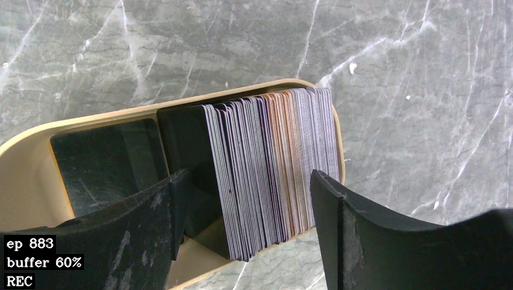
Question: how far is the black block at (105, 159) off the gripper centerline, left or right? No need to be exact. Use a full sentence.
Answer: Relative to the jaws, the side-to-side position of the black block at (105, 159) is 0.08 m to the left.

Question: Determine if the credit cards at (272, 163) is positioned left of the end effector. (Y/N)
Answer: N.

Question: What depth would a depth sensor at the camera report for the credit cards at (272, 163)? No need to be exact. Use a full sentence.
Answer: From the viewpoint of this photo, the credit cards at (272, 163) is 0.14 m away.

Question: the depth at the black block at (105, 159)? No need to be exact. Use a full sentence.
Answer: The black block at (105, 159) is at a depth of 0.15 m.

